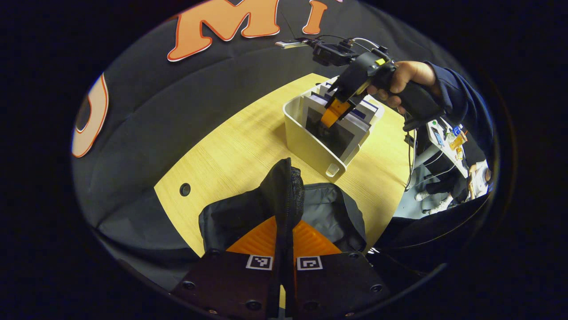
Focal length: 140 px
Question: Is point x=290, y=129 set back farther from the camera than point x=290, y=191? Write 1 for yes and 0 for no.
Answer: 1

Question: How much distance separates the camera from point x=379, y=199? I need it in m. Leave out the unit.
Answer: 0.399

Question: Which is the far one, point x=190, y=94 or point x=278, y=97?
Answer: point x=278, y=97

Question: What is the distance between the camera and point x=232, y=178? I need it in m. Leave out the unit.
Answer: 0.460

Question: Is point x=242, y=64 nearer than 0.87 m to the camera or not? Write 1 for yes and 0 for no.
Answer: 1

